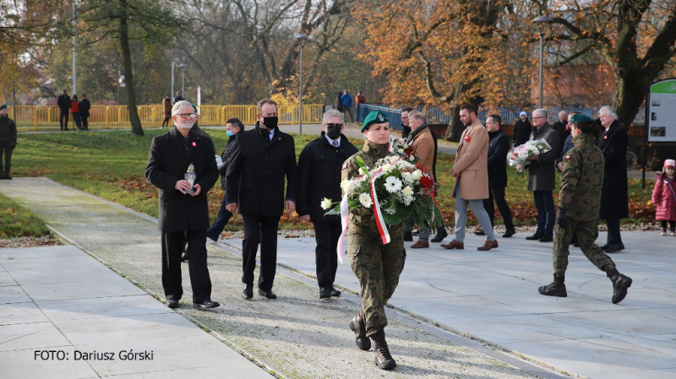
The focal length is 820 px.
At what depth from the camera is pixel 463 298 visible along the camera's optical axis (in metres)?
8.17

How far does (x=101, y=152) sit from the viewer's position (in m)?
31.6

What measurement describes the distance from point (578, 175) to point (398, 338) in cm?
288

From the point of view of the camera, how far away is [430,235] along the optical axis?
12703 mm

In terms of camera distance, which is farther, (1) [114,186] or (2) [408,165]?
(1) [114,186]

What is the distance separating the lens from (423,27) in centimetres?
2967

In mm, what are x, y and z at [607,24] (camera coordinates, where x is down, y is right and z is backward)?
(-4618, 7543, -22844)

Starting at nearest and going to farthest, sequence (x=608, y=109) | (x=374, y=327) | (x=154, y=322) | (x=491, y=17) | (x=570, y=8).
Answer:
(x=374, y=327), (x=154, y=322), (x=608, y=109), (x=570, y=8), (x=491, y=17)

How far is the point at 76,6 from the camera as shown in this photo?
3288cm

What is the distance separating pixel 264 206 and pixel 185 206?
2.78 feet

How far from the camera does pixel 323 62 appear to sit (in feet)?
185

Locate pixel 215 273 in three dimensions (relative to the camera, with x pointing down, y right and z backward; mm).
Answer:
(984, -1436, -9586)

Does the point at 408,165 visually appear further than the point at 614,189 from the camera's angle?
No

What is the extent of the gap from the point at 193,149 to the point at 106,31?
108ft

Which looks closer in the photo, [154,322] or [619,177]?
[154,322]

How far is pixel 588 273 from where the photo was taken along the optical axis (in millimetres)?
9688

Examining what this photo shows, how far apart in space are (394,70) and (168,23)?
33.7 ft

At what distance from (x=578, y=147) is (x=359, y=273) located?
336 cm

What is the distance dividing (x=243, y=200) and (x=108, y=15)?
92.2 feet

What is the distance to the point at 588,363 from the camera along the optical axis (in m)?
5.88

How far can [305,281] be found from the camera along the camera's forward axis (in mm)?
9109

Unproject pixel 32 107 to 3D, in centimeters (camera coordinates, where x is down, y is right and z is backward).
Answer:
(-414, -1544, -4119)

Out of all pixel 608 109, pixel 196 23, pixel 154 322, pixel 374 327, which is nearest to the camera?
pixel 374 327
